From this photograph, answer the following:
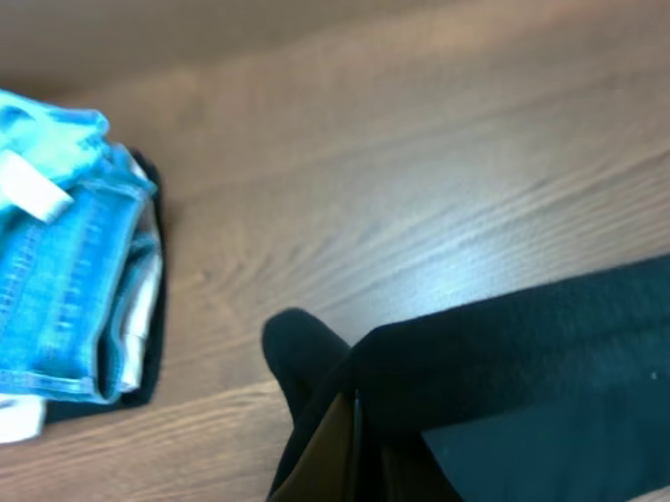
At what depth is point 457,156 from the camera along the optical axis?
1.566 feet

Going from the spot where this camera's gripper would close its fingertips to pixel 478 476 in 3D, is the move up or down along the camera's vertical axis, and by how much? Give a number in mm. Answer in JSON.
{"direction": "down", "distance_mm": 150}

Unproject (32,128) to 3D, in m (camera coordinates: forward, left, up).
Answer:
(0.380, 0.241, 0.098)

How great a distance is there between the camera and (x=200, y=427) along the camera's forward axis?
1.431 feet

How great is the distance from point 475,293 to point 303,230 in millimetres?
185

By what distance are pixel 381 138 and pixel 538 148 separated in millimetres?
168

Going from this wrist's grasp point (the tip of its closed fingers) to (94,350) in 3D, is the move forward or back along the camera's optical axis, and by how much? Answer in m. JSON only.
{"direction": "forward", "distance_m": 0.255}

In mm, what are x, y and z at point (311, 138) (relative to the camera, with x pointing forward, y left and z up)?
(503, 25, 124)

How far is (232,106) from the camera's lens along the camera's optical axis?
0.53m

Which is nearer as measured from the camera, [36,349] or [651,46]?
[36,349]

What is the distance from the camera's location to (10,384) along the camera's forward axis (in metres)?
0.35

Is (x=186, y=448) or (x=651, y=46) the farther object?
(x=651, y=46)

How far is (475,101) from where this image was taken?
49.2 centimetres

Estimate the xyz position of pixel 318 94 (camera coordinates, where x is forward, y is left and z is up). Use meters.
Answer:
(0.517, 0.017, 0.178)

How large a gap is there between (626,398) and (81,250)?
457 mm

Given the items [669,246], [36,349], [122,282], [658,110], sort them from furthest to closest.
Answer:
[658,110], [669,246], [122,282], [36,349]

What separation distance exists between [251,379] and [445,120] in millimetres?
338

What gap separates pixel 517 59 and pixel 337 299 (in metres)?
0.34

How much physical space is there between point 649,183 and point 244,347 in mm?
447

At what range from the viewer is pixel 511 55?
0.50m

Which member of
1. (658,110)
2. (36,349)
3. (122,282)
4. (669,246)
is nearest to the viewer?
(36,349)

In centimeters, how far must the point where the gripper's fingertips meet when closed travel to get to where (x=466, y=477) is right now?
32.0

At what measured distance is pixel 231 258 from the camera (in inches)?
18.78

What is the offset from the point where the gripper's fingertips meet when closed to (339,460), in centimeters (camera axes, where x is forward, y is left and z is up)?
(-3.1, 0.6, 0.4)

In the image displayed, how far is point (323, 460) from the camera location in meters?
0.06

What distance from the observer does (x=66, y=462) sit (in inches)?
17.42
